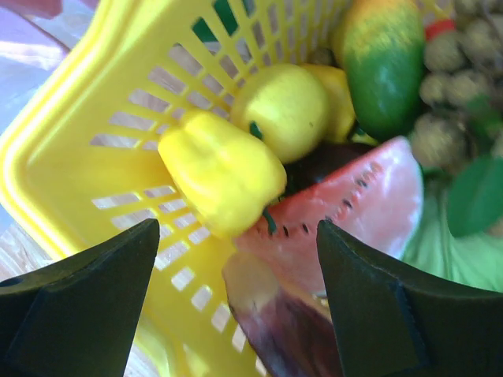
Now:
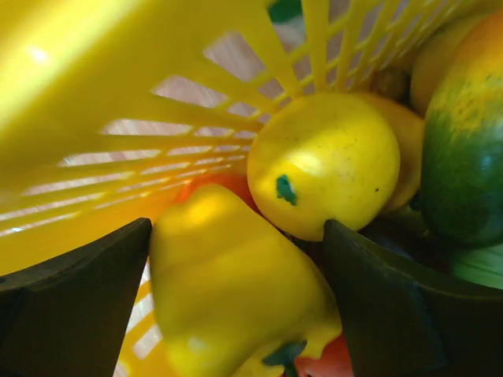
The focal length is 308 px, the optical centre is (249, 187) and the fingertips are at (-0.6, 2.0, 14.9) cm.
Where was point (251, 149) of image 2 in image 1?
[229, 114]
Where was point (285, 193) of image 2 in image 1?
[255, 133]
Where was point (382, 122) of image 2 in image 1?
[307, 74]
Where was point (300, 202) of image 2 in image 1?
[265, 137]
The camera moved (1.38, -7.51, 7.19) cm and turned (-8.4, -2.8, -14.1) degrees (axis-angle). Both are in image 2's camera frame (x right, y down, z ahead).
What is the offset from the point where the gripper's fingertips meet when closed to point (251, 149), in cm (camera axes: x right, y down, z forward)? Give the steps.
In image 1: (229, 114)
Lens distortion: small
With the camera's turn undone = (229, 114) rotated by (8.4, 2.8, 14.1) degrees = (268, 64)
Parallax in y = 64 - 149 = -85 px
Pixels from centre = 64 - 187 = -123 px
Depth = (focal length · move down - pixels from centre · move ahead) / parallax = (308 · (-7.51) - (-123) · 7.19) / (-85) = (-2313.08 - (-884.37)) / (-85) = -1428.71 / (-85) = 16.8 cm
Right of the camera = (x - centre x) · depth / focal length = (251 - 249) · 16.8 / 308 = 0.1 cm
Down from the camera = (y - centre y) · depth / focal length = (149 - 187) · 16.8 / 308 = -2.1 cm
From the fingertips = (right, down, depth) - fingertips = (0.1, -2.1, 16.8) - (-0.6, 2.0, 14.9) = (0.7, -4.1, 1.9) cm
If I closed now, would that point be between the fingertips? no
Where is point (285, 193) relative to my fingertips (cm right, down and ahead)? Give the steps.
In image 1: (255, 133)
Lens distortion: small
With the camera's turn undone = (255, 133) rotated by (8.4, 2.8, 14.1) degrees = (290, 90)
Parallax in y = 90 - 193 = -103 px
Pixels from centre = 90 - 187 = -97 px
Depth = (focal length · move down - pixels from centre · move ahead) / parallax = (308 · (-7.51) - (-97) · 7.19) / (-103) = (-2313.08 - (-697.43)) / (-103) = -1615.65 / (-103) = 15.7 cm
Right of the camera = (x - centre x) · depth / focal length = (285 - 249) · 15.7 / 308 = 1.8 cm
Down from the camera = (y - centre y) · depth / focal length = (193 - 187) · 15.7 / 308 = 0.3 cm
From the fingertips = (right, down, depth) - fingertips = (1.8, 0.3, 15.7) - (-0.6, 2.0, 14.9) = (2.4, -1.7, 0.8) cm
If I closed now, would that point be between the fingertips? no
